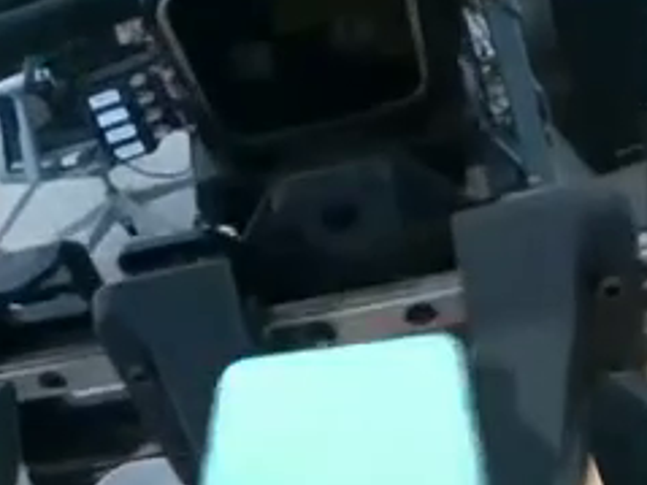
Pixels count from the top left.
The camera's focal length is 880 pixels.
Can you tell how far point (242, 429) is from the camera, in cm? Number only.
Answer:
10.0
Determine whether point (607, 272) is positioned farther from the camera than point (339, 475).
Answer:
yep
depth from camera for point (577, 23)
I need it in cm. Number only.
Answer:
227.7
